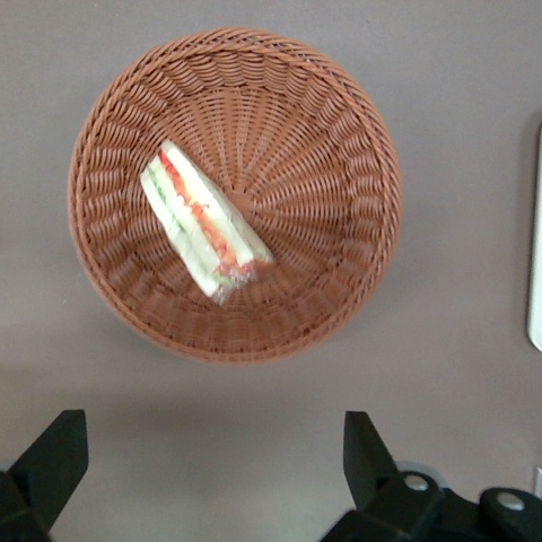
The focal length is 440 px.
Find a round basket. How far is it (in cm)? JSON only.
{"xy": [267, 115], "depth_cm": 39.6}
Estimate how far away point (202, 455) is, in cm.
52.3
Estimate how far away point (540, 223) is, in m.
0.435
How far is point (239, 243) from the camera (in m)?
0.325
